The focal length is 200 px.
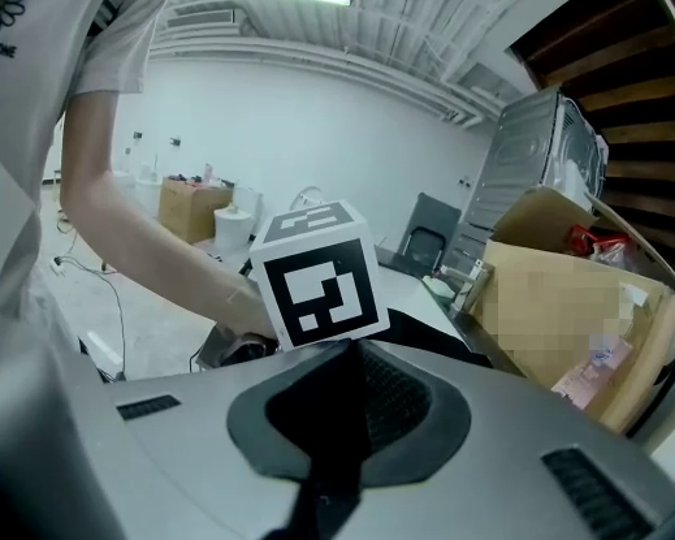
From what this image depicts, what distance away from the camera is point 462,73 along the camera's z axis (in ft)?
3.669

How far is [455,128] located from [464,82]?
775 millimetres

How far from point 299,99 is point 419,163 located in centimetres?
178.2

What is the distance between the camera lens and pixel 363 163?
87.43 inches

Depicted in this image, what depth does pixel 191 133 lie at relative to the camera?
2.104 meters

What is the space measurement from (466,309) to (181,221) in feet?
8.262

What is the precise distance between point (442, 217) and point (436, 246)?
0.395 metres

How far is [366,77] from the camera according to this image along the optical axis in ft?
5.684

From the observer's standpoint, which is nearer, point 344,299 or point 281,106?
point 344,299

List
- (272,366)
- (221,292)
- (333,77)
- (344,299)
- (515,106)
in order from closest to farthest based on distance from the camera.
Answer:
(272,366), (344,299), (221,292), (515,106), (333,77)

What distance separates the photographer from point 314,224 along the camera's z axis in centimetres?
10.5

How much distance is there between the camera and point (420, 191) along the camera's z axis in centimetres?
230.2

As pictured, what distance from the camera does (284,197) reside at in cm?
240.6

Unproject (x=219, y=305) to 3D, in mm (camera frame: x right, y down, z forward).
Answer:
(-93, 29, 146)

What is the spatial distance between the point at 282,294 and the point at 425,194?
2.684 m

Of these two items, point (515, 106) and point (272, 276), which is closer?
point (272, 276)

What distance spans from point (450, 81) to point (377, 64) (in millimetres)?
850

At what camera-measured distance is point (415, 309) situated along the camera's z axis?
512 millimetres

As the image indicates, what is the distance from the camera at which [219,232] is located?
2.202 meters

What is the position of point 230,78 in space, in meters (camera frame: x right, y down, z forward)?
(-1.590, -2.582, 1.837)

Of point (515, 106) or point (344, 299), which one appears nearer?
point (344, 299)

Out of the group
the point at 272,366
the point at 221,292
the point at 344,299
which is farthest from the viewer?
the point at 221,292

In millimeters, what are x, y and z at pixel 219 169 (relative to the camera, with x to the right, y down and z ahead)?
(-1654, -1314, 2295)
